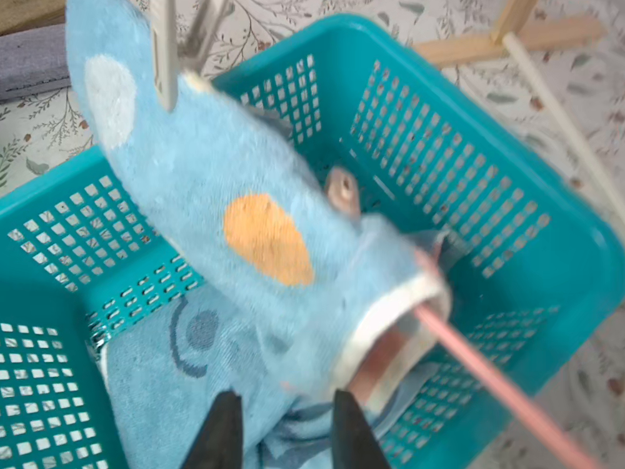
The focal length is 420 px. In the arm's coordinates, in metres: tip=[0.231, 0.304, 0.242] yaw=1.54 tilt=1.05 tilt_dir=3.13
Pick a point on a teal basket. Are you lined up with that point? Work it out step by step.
Teal basket: at (41, 277)
Spot straight below the gripper: (296, 453)
Error right in the image ≈ -0.186 m
Error up in the image ≈ 0.100 m
Image right, in the arm's axes = (cos(yaw), sin(yaw)) = (cos(1.54), sin(1.54)) = (0.031, 1.000)
Image up, in the arm's axes = (-sin(yaw), cos(yaw)) = (-1.000, 0.031)
Move = error right · image right + error up · image up = -0.186 · (0.031, 1.000) + 0.100 · (-1.000, 0.031) = (-0.106, -0.183) m
Goal = tip + move = (0.231, 0.304) + (-0.106, -0.183) = (0.125, 0.121) m
Distance to move = √((-0.106)² + (-0.183)²) = 0.211 m
Lined up (within 0.02 m)? 0.211 ≥ 0.02, so no
